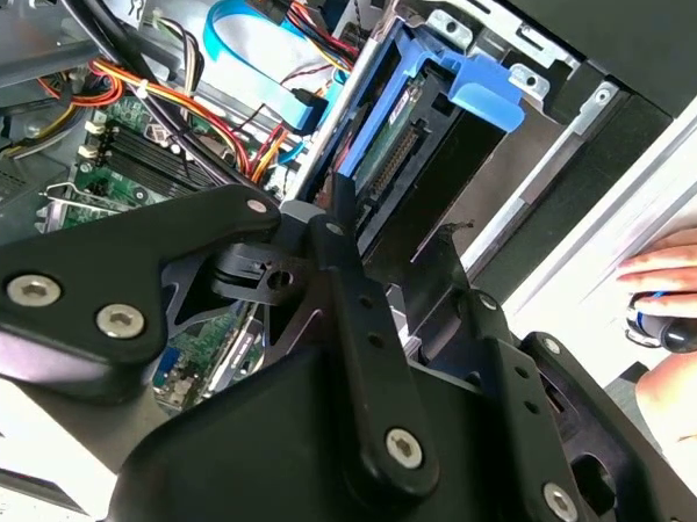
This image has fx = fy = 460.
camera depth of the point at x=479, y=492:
2.8 inches
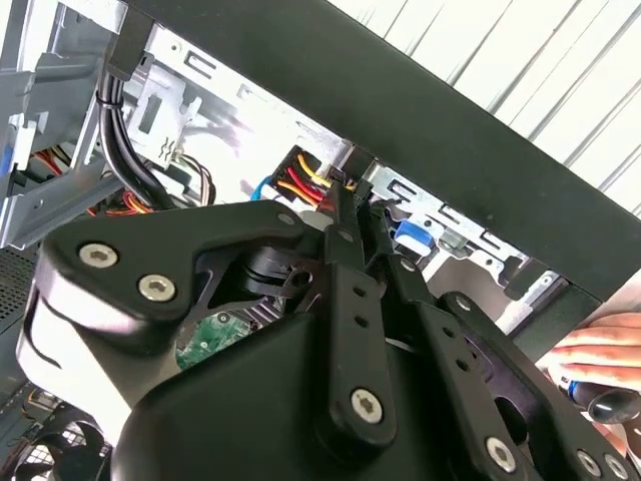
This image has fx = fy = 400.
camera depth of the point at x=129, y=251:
2.9 inches
